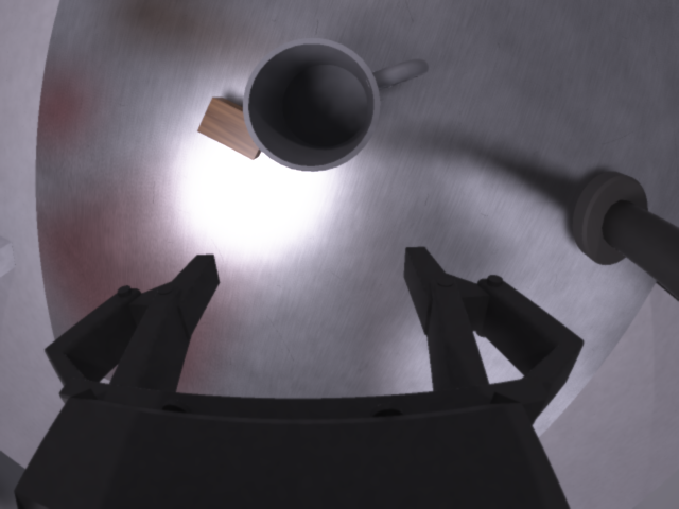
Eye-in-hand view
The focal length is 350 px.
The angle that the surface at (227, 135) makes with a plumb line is 90 degrees.
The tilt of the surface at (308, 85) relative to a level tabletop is 0 degrees.
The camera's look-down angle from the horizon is 66 degrees.
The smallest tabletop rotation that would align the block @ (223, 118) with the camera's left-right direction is 30 degrees.
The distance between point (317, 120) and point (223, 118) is 0.070 metres.
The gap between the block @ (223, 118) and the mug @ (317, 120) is 0.006 metres.
